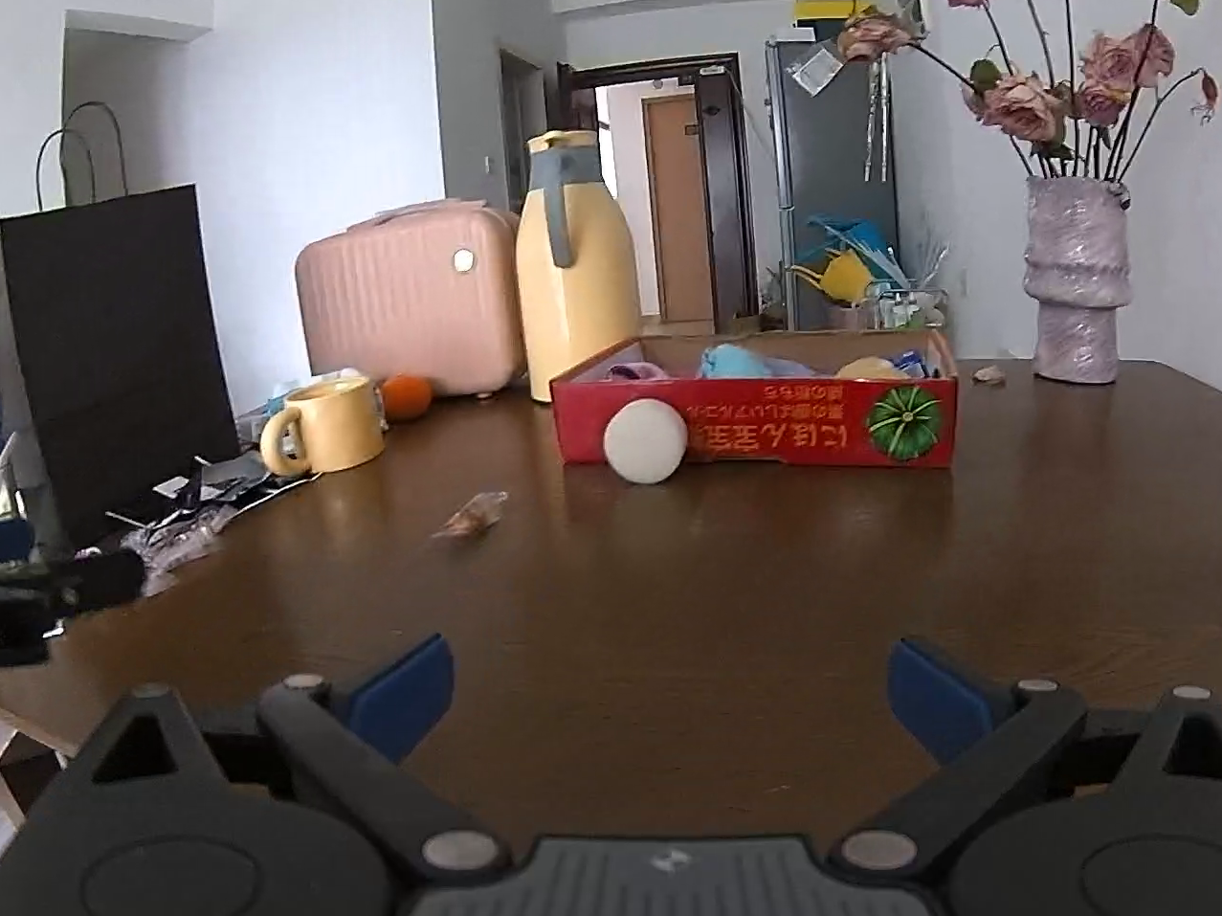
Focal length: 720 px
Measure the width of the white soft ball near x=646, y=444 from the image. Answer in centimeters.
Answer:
6.6 centimeters
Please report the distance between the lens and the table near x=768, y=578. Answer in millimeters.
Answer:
394 millimeters
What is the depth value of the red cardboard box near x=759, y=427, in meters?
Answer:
0.551 meters
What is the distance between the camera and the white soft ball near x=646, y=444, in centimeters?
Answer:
53.5 centimeters
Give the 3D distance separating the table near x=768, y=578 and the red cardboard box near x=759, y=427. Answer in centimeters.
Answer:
18.4 centimeters
